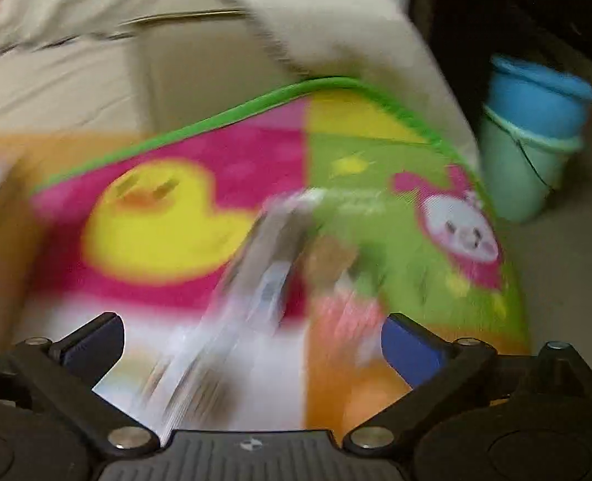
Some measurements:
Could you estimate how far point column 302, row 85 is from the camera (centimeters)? About 33.4 cm.
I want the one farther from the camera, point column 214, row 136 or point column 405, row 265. Point column 214, row 136.
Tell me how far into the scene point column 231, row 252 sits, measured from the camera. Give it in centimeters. About 26.2 cm.
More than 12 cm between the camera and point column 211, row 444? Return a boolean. False
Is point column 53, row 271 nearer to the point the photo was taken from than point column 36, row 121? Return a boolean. True
